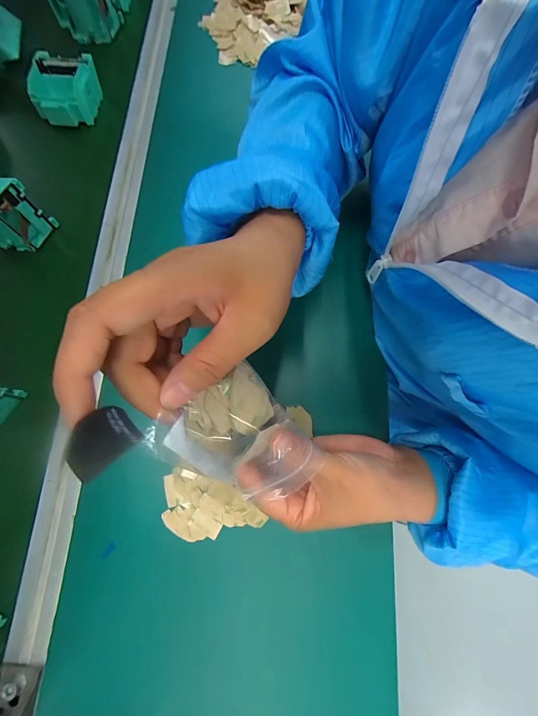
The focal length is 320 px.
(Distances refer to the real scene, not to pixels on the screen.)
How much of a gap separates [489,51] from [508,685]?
8.168 feet

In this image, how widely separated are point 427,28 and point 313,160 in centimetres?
9.0

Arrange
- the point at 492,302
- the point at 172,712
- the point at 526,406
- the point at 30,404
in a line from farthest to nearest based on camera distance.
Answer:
the point at 30,404 > the point at 172,712 > the point at 526,406 > the point at 492,302

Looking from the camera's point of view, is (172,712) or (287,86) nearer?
(287,86)

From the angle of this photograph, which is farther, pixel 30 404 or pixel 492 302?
pixel 30 404

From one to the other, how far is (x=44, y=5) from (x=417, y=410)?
0.704 metres

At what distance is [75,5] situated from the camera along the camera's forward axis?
1.410 feet

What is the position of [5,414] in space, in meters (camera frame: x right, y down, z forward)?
(-0.265, 0.057, 0.322)

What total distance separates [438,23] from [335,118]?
0.085 meters

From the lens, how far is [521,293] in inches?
5.72

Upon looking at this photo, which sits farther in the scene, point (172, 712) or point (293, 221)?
point (172, 712)

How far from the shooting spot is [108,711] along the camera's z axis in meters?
0.271

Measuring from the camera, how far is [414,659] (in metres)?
1.739

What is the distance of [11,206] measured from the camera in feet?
1.102

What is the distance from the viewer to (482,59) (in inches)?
5.33

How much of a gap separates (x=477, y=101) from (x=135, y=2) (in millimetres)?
646

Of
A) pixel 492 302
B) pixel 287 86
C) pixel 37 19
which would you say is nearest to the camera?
pixel 492 302

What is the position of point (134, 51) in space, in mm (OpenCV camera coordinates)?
(-218, -497, 518)

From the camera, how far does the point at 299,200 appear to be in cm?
18.3

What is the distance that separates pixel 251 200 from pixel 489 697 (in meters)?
2.449

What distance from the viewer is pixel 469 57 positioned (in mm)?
137

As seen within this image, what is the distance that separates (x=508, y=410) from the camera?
21.0 cm

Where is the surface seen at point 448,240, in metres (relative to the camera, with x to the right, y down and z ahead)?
(0.109, -0.072, 0.195)
